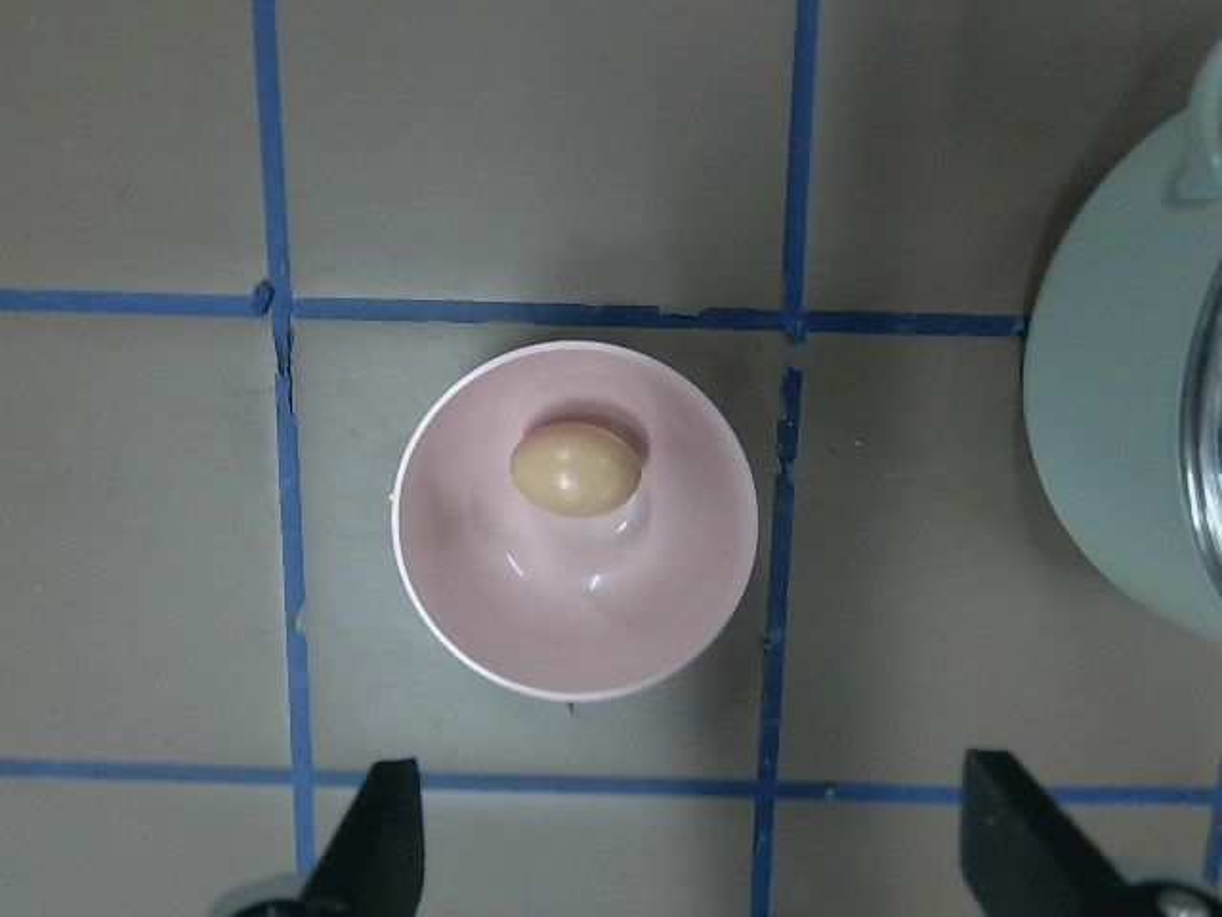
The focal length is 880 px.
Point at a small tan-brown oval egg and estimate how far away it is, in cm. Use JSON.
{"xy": [575, 469], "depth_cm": 38.3}
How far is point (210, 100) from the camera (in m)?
0.390
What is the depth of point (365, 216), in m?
0.400
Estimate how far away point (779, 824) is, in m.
0.459
